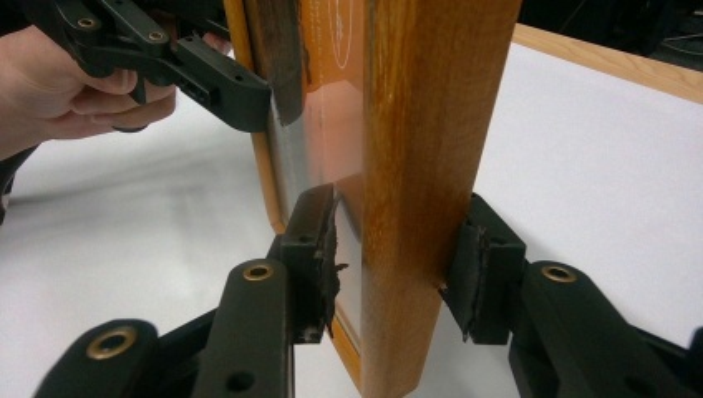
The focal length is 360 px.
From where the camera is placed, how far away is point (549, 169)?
24.0cm

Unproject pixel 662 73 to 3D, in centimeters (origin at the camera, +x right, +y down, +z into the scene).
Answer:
(28.9, -11.6, 33.2)

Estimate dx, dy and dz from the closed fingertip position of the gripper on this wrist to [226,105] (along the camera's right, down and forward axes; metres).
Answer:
(-0.057, -0.043, 0.028)

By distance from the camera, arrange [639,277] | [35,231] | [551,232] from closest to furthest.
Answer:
[639,277] → [551,232] → [35,231]

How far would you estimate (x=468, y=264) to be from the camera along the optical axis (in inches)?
3.07

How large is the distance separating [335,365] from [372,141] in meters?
0.142

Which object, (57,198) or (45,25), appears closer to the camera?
(45,25)

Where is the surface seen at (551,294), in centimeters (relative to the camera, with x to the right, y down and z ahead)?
(3.5, 1.7, 6.2)

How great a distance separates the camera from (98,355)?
0.052m

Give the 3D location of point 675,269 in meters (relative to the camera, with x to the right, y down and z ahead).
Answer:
(0.162, 0.035, 0.178)

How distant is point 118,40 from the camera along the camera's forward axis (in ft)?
0.444

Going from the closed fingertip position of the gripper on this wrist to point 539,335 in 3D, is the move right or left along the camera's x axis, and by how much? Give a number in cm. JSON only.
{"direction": "right", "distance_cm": 2.5}

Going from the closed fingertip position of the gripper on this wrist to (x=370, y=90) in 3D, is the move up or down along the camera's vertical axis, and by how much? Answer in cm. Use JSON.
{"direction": "up", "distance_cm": 2.4}

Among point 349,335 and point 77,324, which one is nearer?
point 349,335

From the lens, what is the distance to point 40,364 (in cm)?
19.7

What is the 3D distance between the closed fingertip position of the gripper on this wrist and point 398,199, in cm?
4.6

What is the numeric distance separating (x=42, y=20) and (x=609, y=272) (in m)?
0.279

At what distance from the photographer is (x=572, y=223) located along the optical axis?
0.208m

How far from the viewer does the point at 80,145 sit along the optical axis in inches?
14.66

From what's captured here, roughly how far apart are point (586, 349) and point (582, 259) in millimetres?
166

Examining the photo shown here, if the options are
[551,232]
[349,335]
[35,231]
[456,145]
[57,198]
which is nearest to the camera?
[456,145]

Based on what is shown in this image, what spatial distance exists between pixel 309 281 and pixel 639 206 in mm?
223

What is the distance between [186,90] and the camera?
14.2 centimetres

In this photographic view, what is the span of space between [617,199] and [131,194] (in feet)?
1.151

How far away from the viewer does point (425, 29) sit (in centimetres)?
5.1

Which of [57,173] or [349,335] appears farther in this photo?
[57,173]

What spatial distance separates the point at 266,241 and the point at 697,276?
0.233 metres
